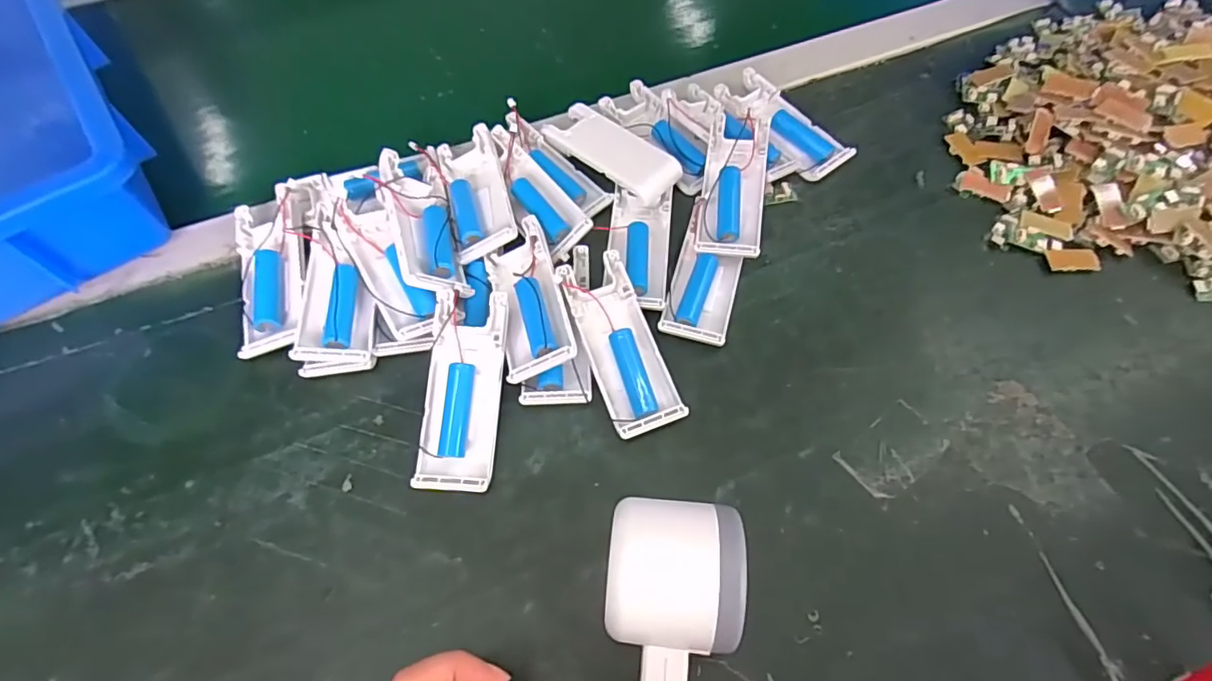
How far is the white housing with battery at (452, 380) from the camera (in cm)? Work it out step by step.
Opposite edges: (493, 291), (468, 491)
True size: about 10.9 cm
Size in the image = sqrt((493 - 468)^2 + (491 - 291)^2) = 202 px
Focal length: about 570 px
Distance = focal length * true size / size in the image = 570 * 10.9 / 202 = 30.8 cm
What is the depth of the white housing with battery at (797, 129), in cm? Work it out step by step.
Opposite edges: (742, 71), (851, 158)
True size: about 10.1 cm
Size in the image = sqrt((851 - 742)^2 + (158 - 71)^2) = 139 px
Distance = focal length * true size / size in the image = 570 * 10.1 / 139 = 41.4 cm
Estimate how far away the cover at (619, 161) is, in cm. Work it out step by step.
Opposite edges: (545, 125), (660, 199)
True size: about 9.5 cm
Size in the image = sqrt((660 - 545)^2 + (199 - 125)^2) = 137 px
Distance = focal length * true size / size in the image = 570 * 9.5 / 137 = 39.5 cm
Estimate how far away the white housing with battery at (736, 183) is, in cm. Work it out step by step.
Opposite edges: (750, 109), (738, 256)
True size: about 9.5 cm
Size in the image = sqrt((750 - 738)^2 + (256 - 109)^2) = 147 px
Distance = focal length * true size / size in the image = 570 * 9.5 / 147 = 36.8 cm
